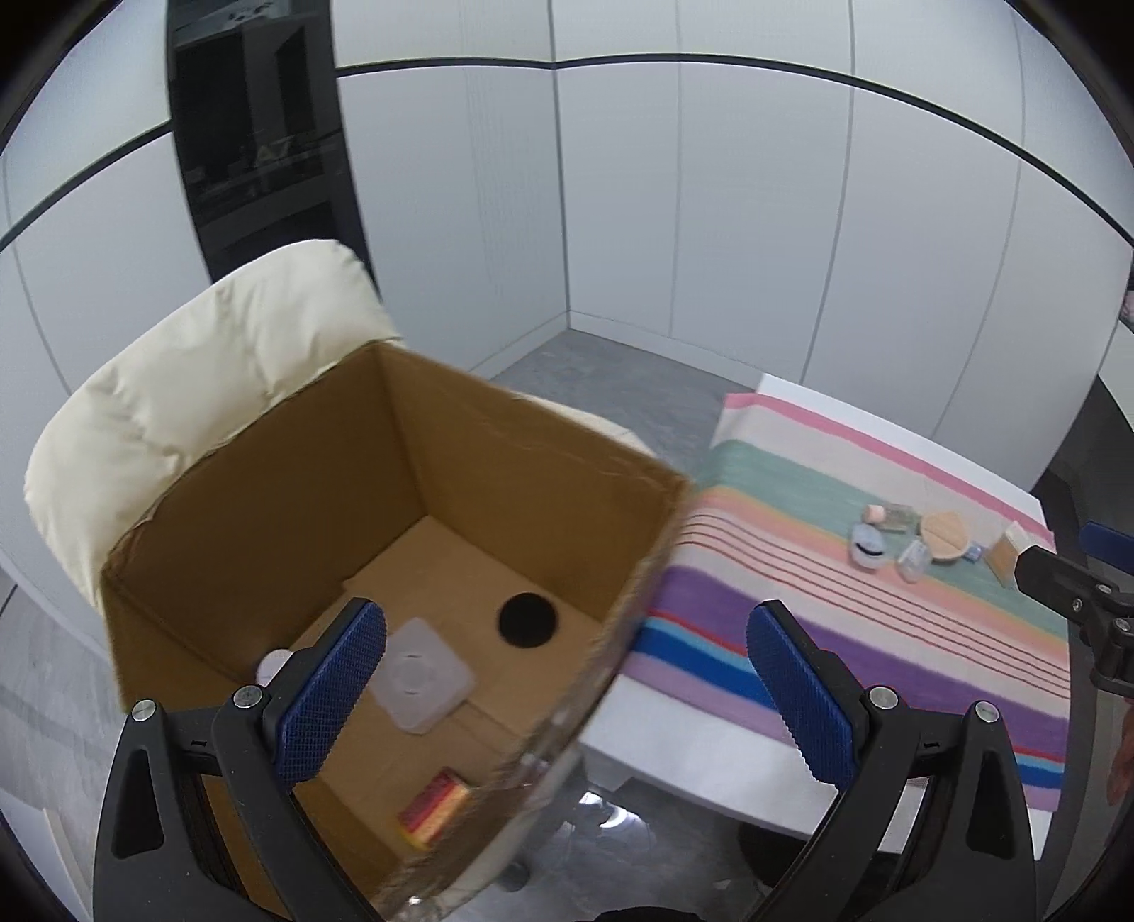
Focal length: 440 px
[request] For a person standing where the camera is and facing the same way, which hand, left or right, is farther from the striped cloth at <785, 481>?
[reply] left
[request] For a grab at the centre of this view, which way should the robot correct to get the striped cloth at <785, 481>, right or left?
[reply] right
